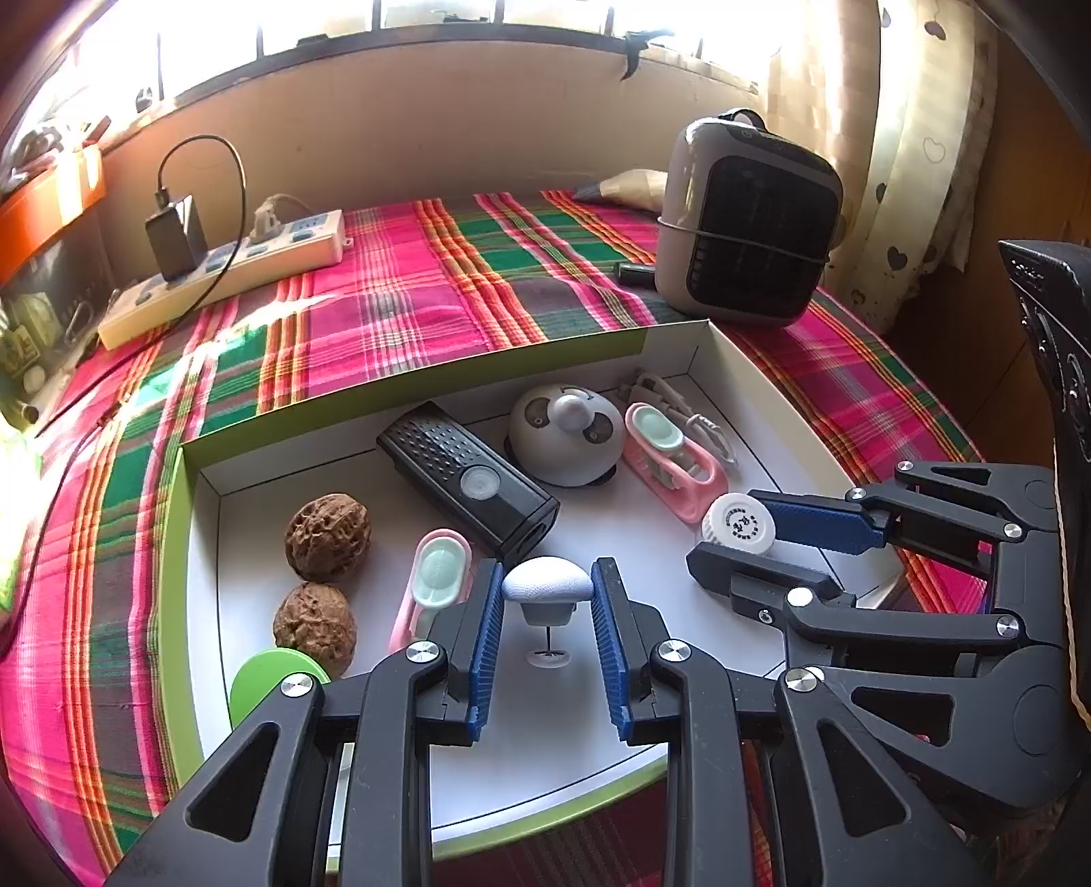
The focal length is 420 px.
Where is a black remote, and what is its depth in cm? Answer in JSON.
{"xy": [505, 512], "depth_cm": 12.7}
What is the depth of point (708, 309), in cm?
23.9
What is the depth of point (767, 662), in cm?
12.3
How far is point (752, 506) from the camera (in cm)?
13.8
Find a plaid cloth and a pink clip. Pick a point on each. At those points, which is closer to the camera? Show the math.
Plaid cloth: pixel (434, 282), depth ≈ 25.5 cm
Pink clip: pixel (653, 451), depth ≈ 15.3 cm
Compare the depths: 15.3 < 25.5
Answer: pink clip
